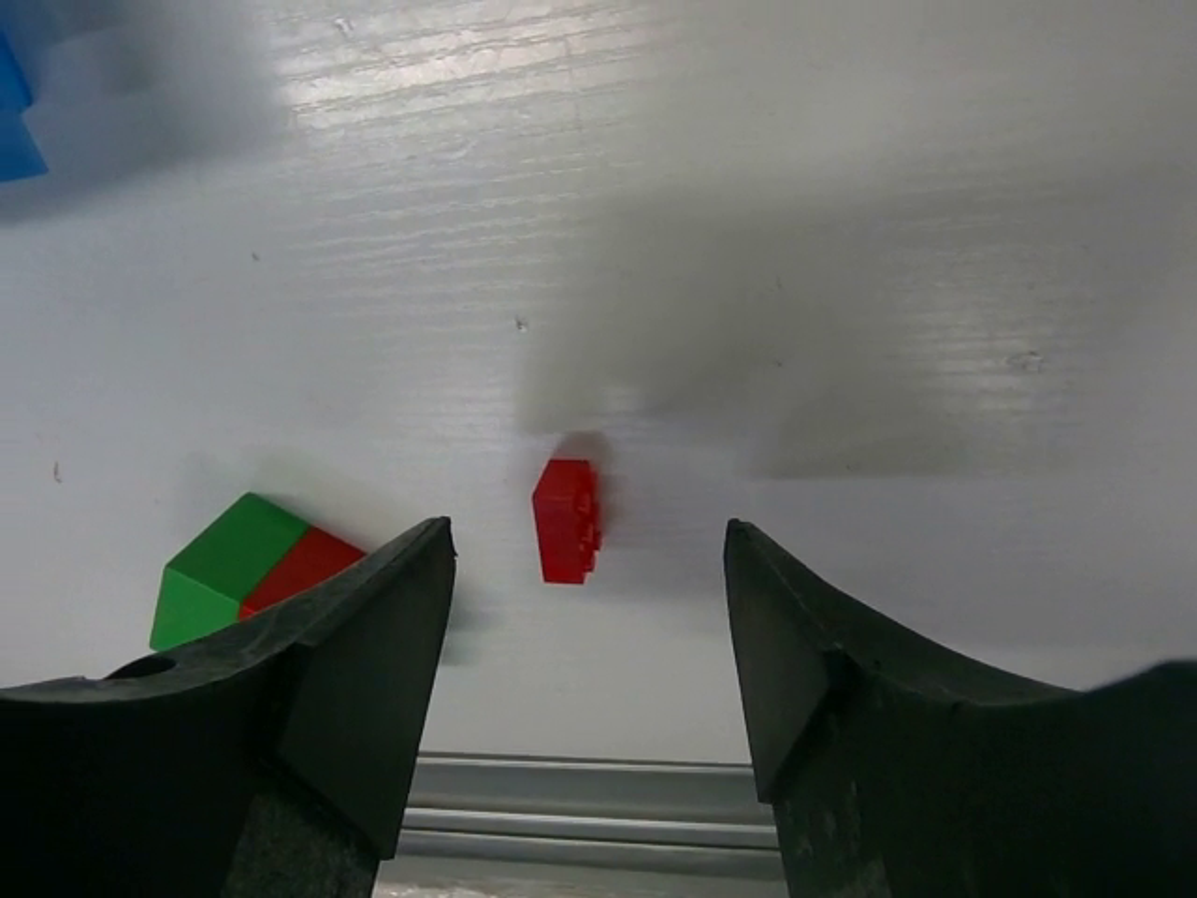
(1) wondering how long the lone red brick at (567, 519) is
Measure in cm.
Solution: ~2.8cm
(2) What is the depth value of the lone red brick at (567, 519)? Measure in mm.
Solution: ~159mm
